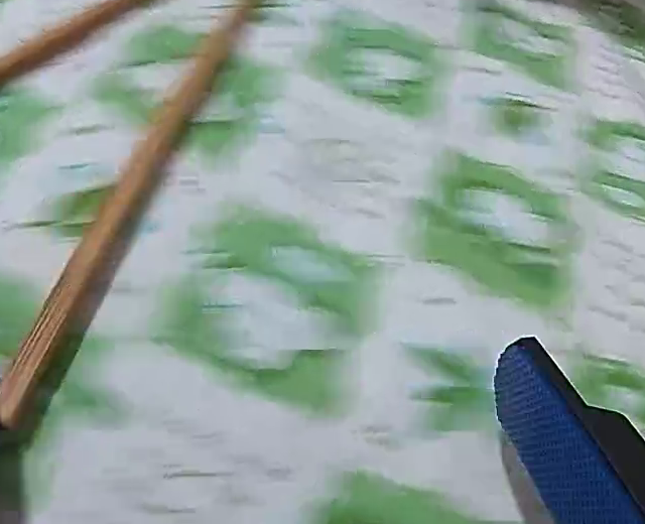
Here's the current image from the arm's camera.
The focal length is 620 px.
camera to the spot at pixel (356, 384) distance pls In camera coordinates, the spot at pixel (356, 384) has a depth of 134 millimetres.
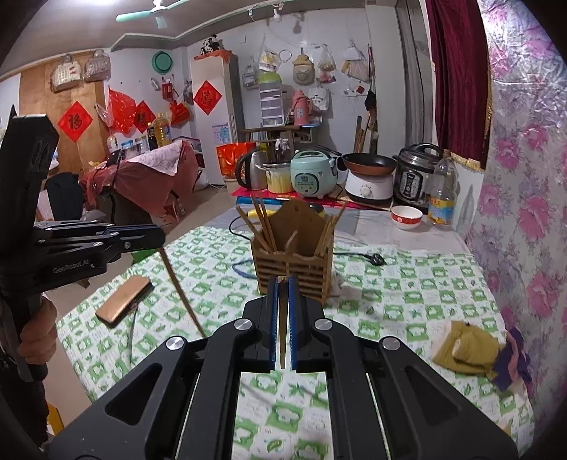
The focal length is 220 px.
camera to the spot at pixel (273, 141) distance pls In camera coordinates, the spot at pixel (273, 141) has a depth of 2144 millimetres.
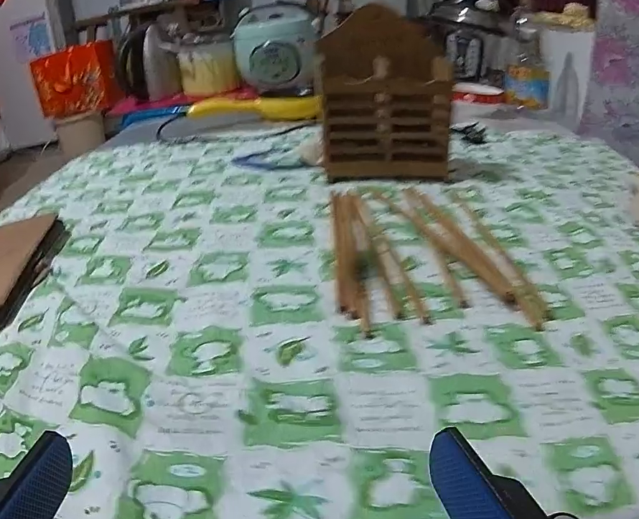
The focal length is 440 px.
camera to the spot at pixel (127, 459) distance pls In camera coordinates, the spot at pixel (127, 459) has a depth of 169 millimetres.
